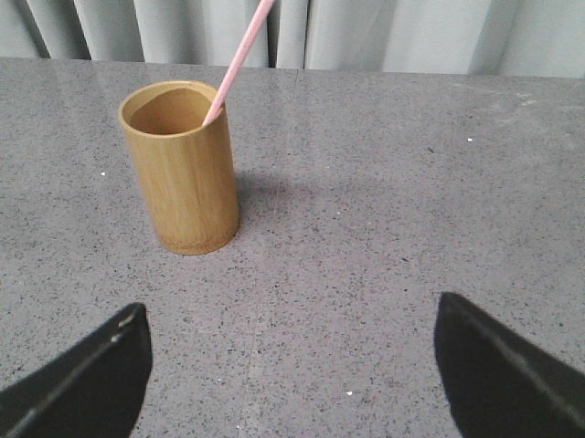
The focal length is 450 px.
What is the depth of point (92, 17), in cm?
64.3
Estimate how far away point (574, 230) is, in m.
0.420
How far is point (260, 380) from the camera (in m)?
0.316
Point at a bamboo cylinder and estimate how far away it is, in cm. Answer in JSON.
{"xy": [184, 161], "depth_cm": 32.3}
